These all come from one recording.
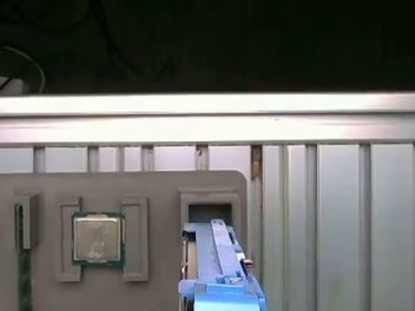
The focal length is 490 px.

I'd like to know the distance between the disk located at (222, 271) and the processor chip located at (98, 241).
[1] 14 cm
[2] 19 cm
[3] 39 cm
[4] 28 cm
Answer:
[2]
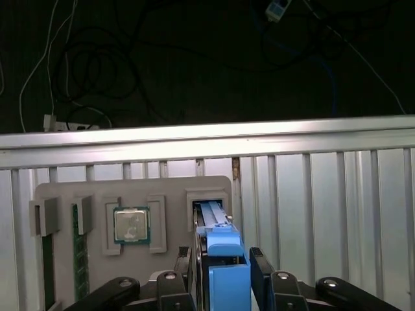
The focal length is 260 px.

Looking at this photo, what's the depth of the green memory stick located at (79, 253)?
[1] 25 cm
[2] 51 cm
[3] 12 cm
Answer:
[1]
